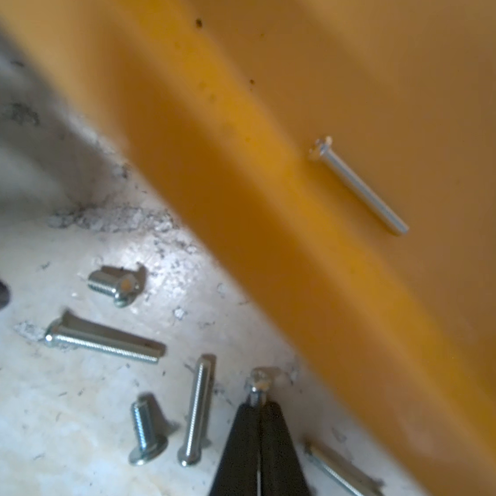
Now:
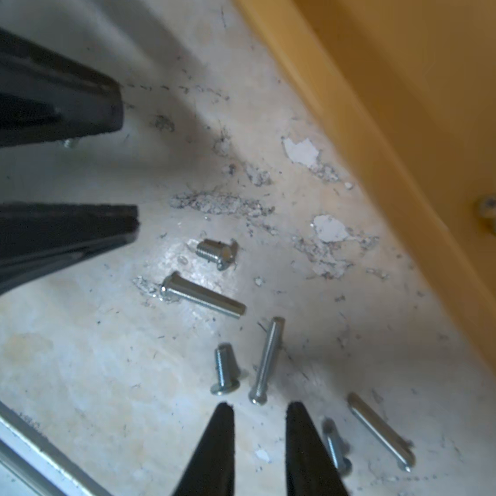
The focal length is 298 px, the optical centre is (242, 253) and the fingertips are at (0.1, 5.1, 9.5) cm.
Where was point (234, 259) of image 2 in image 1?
[143, 288]
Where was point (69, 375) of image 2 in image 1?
out of view
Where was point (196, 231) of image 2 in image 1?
[88, 256]
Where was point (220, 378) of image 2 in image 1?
[141, 440]
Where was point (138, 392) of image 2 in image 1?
[43, 463]
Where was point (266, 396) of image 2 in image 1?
[200, 455]
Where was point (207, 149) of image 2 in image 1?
[88, 146]
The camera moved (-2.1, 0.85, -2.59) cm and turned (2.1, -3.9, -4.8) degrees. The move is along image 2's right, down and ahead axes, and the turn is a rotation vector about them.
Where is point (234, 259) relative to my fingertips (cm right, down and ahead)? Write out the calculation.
Match in image 1: (143, 288)
Lens distortion: small
With the camera's turn undone = (143, 288) rotated by (-2.1, 3.9, 4.8) degrees = (162, 291)
Shift in x = 162 - 234 = -72 px
Pixels from centre = 162 - 242 = -80 px
Depth = (focal length × move right - pixels from centre × move ahead) / shift = (298 × (-2.1) - (-80) × (-2.59)) / (-72) = (-625.8 - 207.2) / (-72) = -833 / (-72) = 11.6 cm
Right of the camera = (x - centre x) × depth / focal length = (234 - 242) × 11.6 / 298 = -0.3 cm
Down from the camera = (y - centre y) × depth / focal length = (259 - 253) × 11.6 / 298 = 0.2 cm
Offset = (right, down, depth) - fingertips = (-0.3, 0.2, 11.6) - (0.1, 5.1, 9.5) = (-0.4, -4.9, 2.1) cm
Between the fingers? no
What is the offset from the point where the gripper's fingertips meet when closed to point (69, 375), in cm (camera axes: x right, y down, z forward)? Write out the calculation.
Match in image 1: out of view, so can't triangulate
Estimated depth ≈ 13.1 cm
Right of the camera ≈ -7.6 cm
Down from the camera ≈ 5.0 cm
Offset = (right, down, depth) - fingertips = (-7.6, 5.0, 13.1) - (0.1, 5.1, 9.5) = (-7.7, -0.1, 3.6) cm
Between the fingers? no
